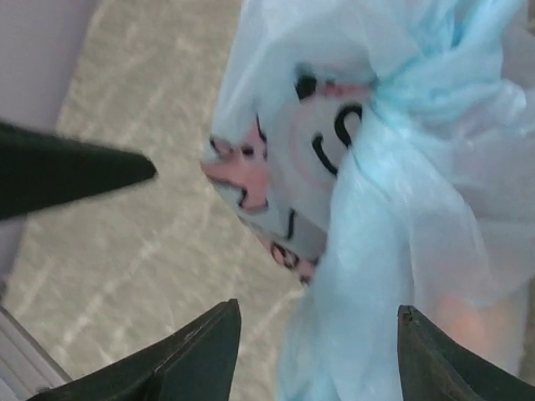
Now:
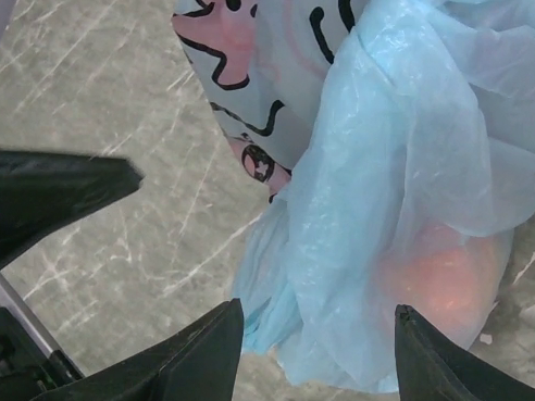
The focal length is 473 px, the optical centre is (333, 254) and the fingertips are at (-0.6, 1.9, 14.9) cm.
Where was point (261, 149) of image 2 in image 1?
[288, 251]
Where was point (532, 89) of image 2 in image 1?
[511, 176]
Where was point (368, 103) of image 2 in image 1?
[370, 217]
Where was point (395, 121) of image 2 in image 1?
[396, 228]
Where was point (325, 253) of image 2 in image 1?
[353, 342]
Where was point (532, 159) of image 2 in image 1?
[524, 229]
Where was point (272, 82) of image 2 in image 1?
[286, 199]
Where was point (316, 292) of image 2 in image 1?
[350, 375]
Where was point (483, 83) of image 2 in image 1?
[466, 183]
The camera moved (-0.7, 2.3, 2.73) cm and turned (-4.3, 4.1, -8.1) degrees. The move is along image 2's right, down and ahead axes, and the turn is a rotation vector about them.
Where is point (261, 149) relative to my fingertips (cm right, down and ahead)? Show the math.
In image 1: (288, 251)
Lens distortion: small
With the camera's turn undone = (288, 251) rotated by (4.3, -4.1, 8.1) degrees = (257, 207)
Disparity in y = 207 - 149 = 58 px
Pixels from centre = 207 - 254 = -47 px
Depth = (focal length * move down - pixels from centre * move ahead) / disparity = (473 * 2.3 - (-47) * 2.73) / 58 = (1087.9 - (-128.31)) / 58 = 1216.21 / 58 = 21.0 cm
Right of the camera = (x - centre x) * depth / focal length = (261 - 333) * 21.0 / 473 = -3.2 cm
Down from the camera = (y - centre y) * depth / focal length = (149 - 254) * 21.0 / 473 = -4.7 cm
Offset = (right, down, depth) - fingertips = (-3.2, -4.7, 21.0) - (-0.6, 1.9, 14.9) = (-2.6, -6.6, 6.1) cm
Between the fingers? no
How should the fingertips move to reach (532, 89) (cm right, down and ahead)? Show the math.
In image 1: (511, 176)
Lens distortion: small
With the camera's turn undone = (511, 176) rotated by (4.3, -4.1, 8.1) degrees = (487, 165)
Disparity in y = 165 - 89 = 76 px
Pixels from centre = 165 - 254 = -89 px
Depth = (focal length * move down - pixels from centre * move ahead) / disparity = (473 * 2.3 - (-89) * 2.73) / 76 = (1087.9 - (-242.97)) / 76 = 1330.87 / 76 = 17.5 cm
Right of the camera = (x - centre x) * depth / focal length = (532 - 333) * 17.5 / 473 = 7.4 cm
Down from the camera = (y - centre y) * depth / focal length = (89 - 254) * 17.5 / 473 = -6.1 cm
Offset = (right, down, depth) - fingertips = (7.4, -6.1, 17.5) - (-0.6, 1.9, 14.9) = (8.0, -8.0, 2.6) cm
Between the fingers? no
